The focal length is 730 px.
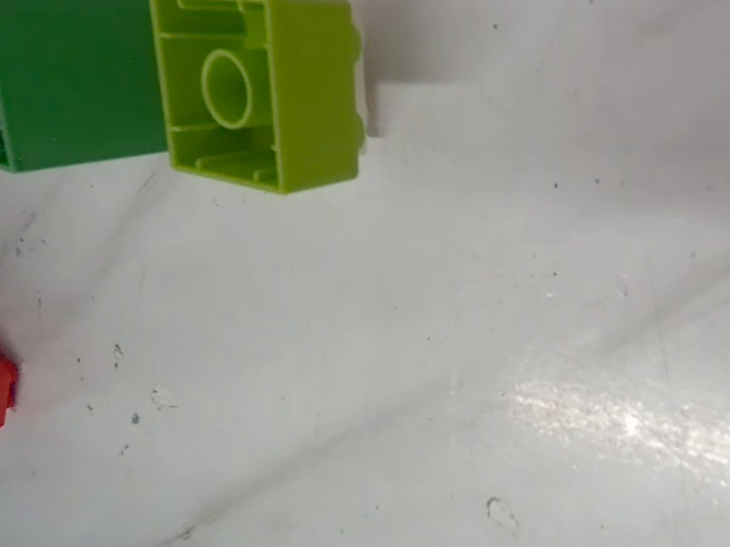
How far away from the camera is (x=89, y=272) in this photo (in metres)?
0.283

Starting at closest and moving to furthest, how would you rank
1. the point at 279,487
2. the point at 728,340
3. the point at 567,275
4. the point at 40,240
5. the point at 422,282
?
the point at 728,340, the point at 567,275, the point at 422,282, the point at 279,487, the point at 40,240

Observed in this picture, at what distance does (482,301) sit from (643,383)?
0.042m

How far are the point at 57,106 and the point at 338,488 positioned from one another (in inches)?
4.60

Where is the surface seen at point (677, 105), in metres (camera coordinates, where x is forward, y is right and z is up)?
(0.125, 0.056, 0.029)

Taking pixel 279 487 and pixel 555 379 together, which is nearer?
pixel 555 379

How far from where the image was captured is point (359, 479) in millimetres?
215

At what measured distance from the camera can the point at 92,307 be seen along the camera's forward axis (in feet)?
0.947

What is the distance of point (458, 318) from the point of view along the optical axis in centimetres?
17.4

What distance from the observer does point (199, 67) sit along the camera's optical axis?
157 mm

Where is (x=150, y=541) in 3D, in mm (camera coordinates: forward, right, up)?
(310, -76, -96)

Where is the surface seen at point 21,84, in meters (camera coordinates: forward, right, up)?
(0.158, -0.058, 0.031)

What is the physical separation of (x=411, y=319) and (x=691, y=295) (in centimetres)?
7.4

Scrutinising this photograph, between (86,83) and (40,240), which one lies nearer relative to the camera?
(86,83)

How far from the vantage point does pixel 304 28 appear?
138 millimetres

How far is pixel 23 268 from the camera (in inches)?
12.43

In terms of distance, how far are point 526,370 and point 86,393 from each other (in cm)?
19.8

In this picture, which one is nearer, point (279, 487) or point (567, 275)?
point (567, 275)

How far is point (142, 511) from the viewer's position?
30.6 cm

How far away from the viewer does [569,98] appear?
0.459ft

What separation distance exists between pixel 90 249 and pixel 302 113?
0.159m

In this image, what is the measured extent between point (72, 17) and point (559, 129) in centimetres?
9.3

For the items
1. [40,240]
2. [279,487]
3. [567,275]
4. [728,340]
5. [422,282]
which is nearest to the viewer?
[728,340]
